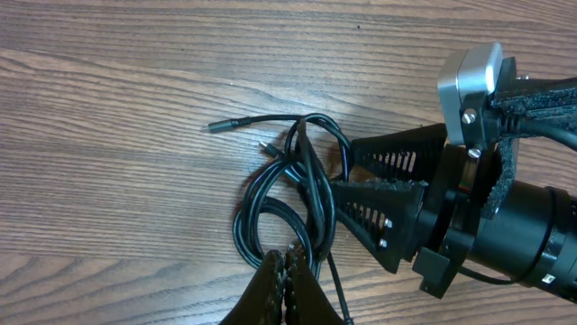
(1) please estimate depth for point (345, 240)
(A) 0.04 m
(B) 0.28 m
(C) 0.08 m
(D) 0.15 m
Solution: (B) 0.28 m
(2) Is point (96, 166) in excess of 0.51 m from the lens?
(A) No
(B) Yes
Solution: (A) No
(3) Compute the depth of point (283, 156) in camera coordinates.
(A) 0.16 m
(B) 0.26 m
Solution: (B) 0.26 m
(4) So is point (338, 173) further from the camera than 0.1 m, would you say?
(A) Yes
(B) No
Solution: (A) Yes
